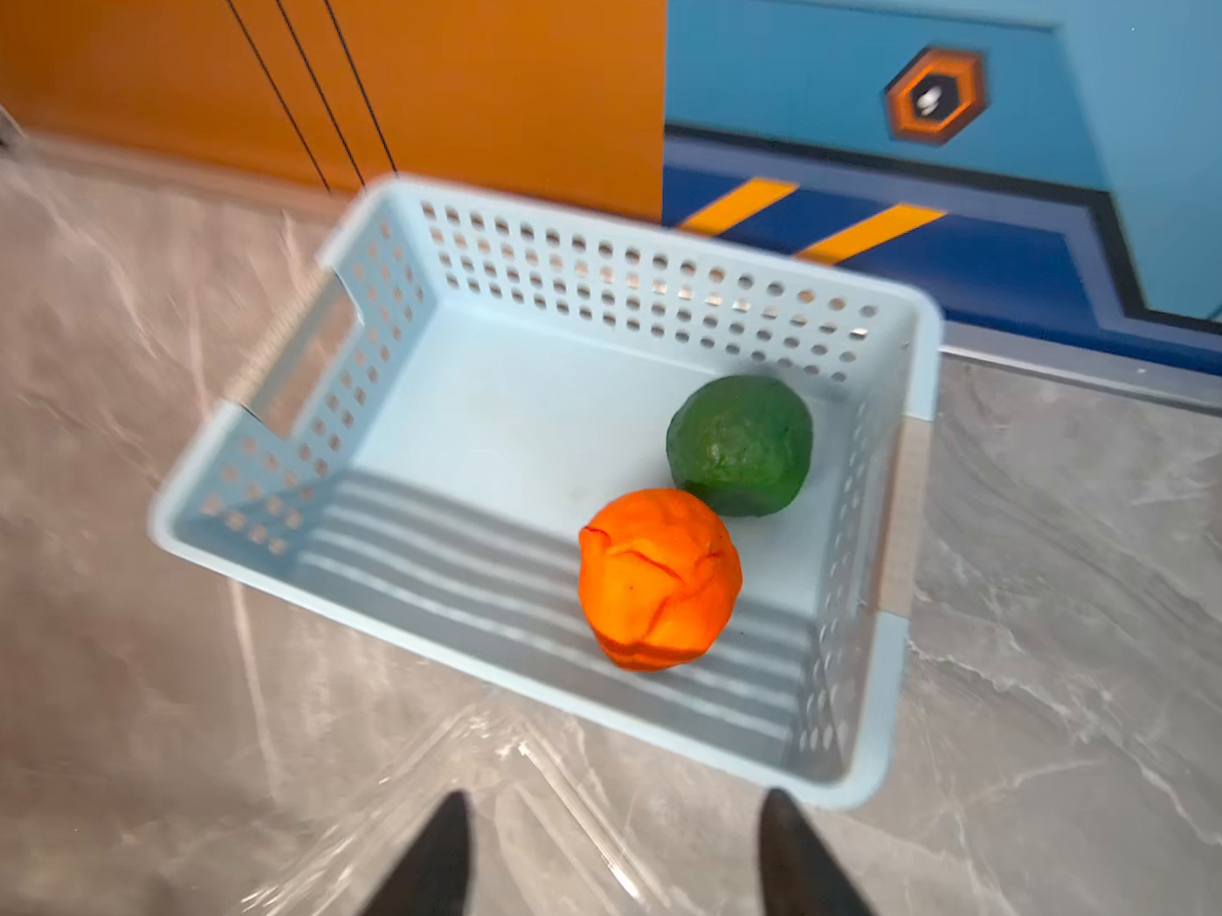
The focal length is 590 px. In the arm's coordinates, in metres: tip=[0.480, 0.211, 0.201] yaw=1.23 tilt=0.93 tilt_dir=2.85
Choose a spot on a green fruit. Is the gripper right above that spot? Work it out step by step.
Green fruit: pixel (740, 432)
Where the gripper would land: (647, 813)
Error right in the image ~ 0.047 m
Error up in the image ~ 0.145 m
Image right, in the arm's axes = (cos(yaw), sin(yaw)) = (cos(1.23), sin(1.23)) = (0.334, 0.942)
Image up, in the arm's axes = (-sin(yaw), cos(yaw)) = (-0.942, 0.334)
Move = error right * image right + error up * image up = 0.047 * (0.334, 0.942) + 0.145 * (-0.942, 0.334) = (-0.121, 0.093) m
Target = tip + move = (0.480, 0.211) + (-0.121, 0.093) = (0.359, 0.304) m
Distance to move = sqrt((-0.121)**2 + 0.093**2) = 0.153 m
Lined up (within 0.02 m)? 0.153 >= 0.02, so no
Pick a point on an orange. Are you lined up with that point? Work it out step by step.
Orange: pixel (659, 556)
Where the gripper would land: (647, 813)
Error right in the image ~ 0.008 m
Error up in the image ~ 0.086 m
Image right, in the arm's axes = (cos(yaw), sin(yaw)) = (cos(1.23), sin(1.23)) = (0.334, 0.942)
Image up, in the arm's axes = (-sin(yaw), cos(yaw)) = (-0.942, 0.334)
Move = error right * image right + error up * image up = 0.008 * (0.334, 0.942) + 0.086 * (-0.942, 0.334) = (-0.078, 0.036) m
Target = tip + move = (0.480, 0.211) + (-0.078, 0.036) = (0.402, 0.247) m
Distance to move = sqrt((-0.078)**2 + 0.036**2) = 0.086 m
Lined up (within 0.02 m)? 0.086 >= 0.02, so no
